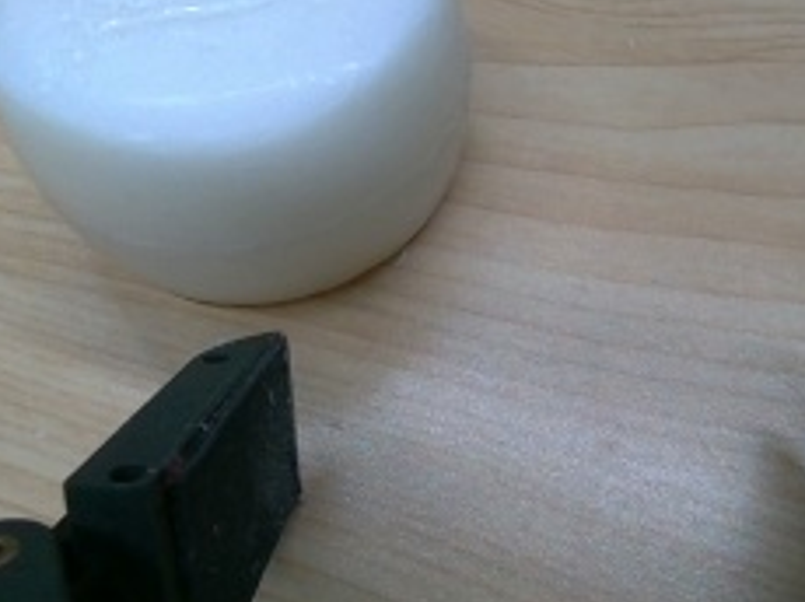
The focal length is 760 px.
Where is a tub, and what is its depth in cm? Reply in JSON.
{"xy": [225, 103], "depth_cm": 9.0}
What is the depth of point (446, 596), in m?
0.098
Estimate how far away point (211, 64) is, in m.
0.092
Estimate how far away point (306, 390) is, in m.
0.112
